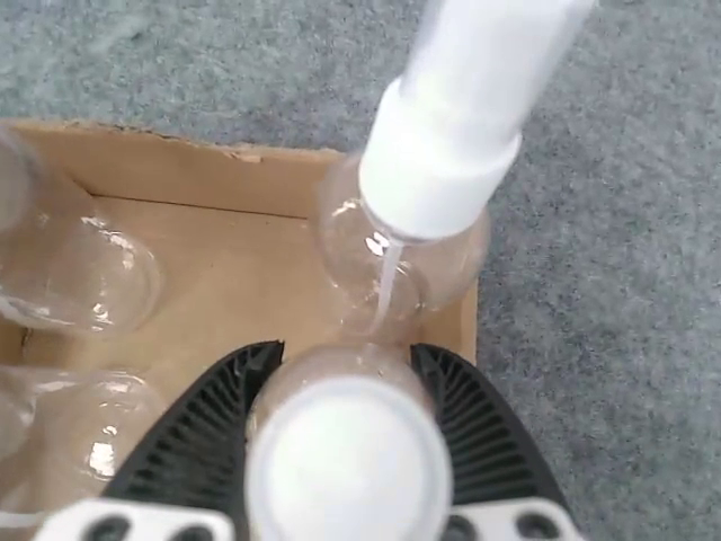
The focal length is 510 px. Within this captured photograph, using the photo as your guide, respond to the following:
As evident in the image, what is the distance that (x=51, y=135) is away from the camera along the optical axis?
0.195 metres

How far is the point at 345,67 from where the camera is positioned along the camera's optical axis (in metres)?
0.266

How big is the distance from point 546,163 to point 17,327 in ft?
0.819

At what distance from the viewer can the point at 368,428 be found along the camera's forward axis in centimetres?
7.7

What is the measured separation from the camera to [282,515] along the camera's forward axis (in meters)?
0.070

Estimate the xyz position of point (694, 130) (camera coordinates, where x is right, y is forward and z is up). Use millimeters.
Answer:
(167, 262, 73)

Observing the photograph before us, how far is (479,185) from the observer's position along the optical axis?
90 millimetres

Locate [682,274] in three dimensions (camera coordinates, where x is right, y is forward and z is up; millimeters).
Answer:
(147, 240, -1)

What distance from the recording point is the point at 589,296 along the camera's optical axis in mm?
233

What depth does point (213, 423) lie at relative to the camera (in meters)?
0.097

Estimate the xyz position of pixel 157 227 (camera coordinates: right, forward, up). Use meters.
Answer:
(-0.100, 0.239, 0.021)

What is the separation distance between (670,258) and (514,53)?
214 millimetres

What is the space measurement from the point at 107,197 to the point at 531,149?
0.680ft

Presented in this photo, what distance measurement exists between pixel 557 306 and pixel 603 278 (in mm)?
27

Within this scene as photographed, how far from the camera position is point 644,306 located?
0.235 meters

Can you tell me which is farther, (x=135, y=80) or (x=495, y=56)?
(x=135, y=80)

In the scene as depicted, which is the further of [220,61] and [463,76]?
[220,61]

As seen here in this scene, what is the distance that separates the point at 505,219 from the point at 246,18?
17.3 cm

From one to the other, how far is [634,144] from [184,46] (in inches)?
9.24

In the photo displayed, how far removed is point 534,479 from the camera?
3.33 inches
